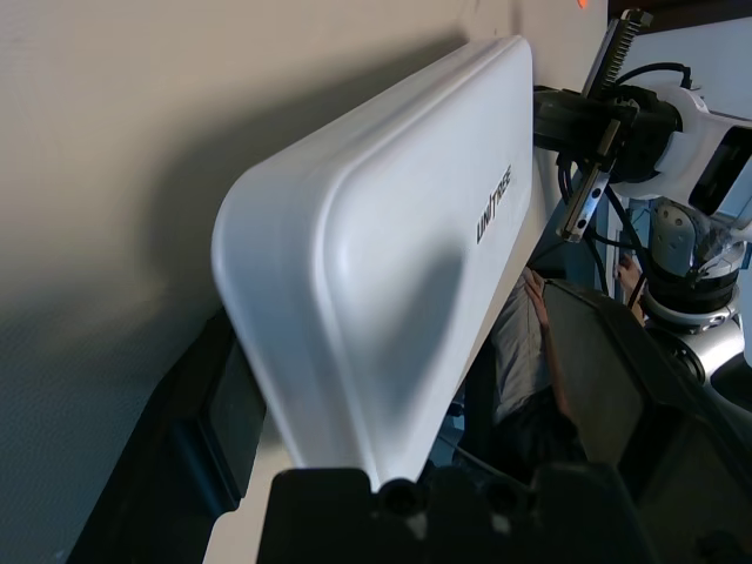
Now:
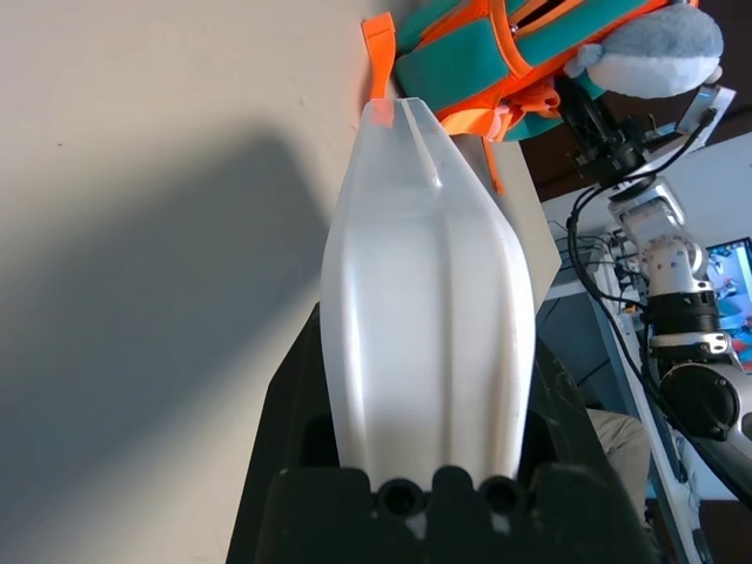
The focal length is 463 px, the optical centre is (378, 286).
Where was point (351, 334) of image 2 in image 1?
moved
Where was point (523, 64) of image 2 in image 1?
out of view
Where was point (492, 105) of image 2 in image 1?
out of view
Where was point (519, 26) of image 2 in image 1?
out of view
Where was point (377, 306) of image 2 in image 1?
moved
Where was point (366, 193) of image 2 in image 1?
moved
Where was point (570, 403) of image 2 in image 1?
on the gripper
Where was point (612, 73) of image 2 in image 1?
out of view
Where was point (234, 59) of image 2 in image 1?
out of view
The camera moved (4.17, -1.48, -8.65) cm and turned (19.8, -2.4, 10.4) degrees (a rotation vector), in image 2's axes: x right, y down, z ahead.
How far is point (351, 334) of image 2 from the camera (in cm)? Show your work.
In image 1: it moved, so can't triangulate
Estimated depth ≈ 7.2 cm
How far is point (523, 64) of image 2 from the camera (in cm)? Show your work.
In image 1: out of view, so can't triangulate
Estimated depth ≈ 37.3 cm
